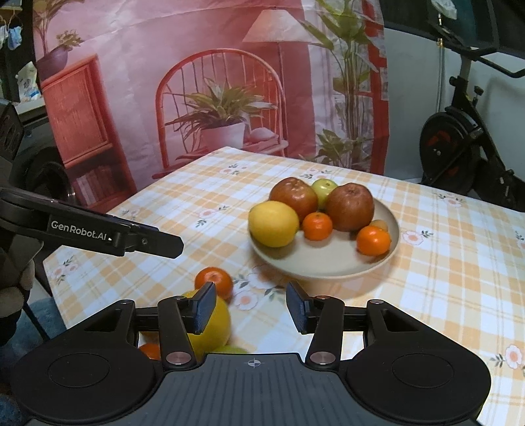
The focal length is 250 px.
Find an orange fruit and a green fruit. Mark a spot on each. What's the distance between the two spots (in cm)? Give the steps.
Orange fruit: pixel (318, 228), depth ~ 28.9 cm
Green fruit: pixel (323, 187), depth ~ 33.5 cm
Gap across the image ~ 6.3 cm
Depth gap = 33.5 - 28.9 = 4.6 cm
Total distance = sqrt(gap across the image**2 + depth gap**2) = sqrt(6.3**2 + 4.6**2) = 7.8 cm
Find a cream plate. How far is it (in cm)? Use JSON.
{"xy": [334, 258], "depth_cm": 27.7}
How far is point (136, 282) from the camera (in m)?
0.293
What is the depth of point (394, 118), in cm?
115.8
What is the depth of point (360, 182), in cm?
43.3
